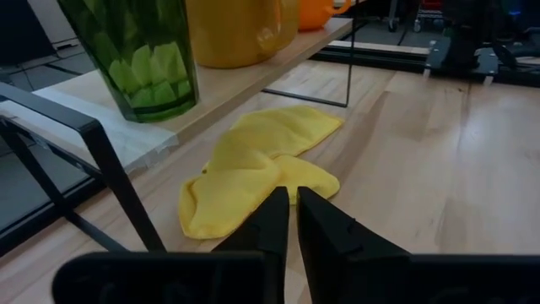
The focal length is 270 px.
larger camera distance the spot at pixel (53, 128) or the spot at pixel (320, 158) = the spot at pixel (320, 158)
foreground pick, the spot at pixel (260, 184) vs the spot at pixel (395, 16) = the spot at pixel (260, 184)
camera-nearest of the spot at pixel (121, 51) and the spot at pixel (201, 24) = the spot at pixel (121, 51)
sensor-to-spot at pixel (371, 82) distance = 581mm
